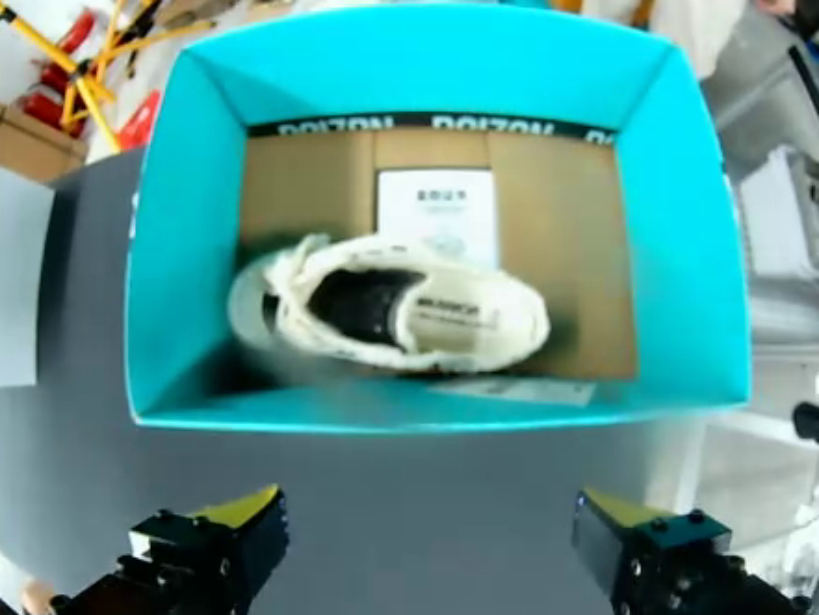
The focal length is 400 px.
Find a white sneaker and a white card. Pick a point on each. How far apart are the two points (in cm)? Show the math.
White sneaker: pixel (377, 300), depth ≈ 27.1 cm
White card: pixel (439, 207), depth ≈ 34.6 cm
Difference in the image plane ≈ 10.8 cm
Depth difference = 34.6 - 27.1 = 7.5 cm
Straight-line distance = sqrt(difference in the image plane^2 + depth difference^2) = sqrt(10.8^2 + 7.5^2) = 13.1 cm
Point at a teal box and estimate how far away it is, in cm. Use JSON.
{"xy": [240, 80], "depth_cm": 24.7}
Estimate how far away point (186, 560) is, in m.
0.064
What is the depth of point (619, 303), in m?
0.344
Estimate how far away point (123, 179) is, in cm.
34.1
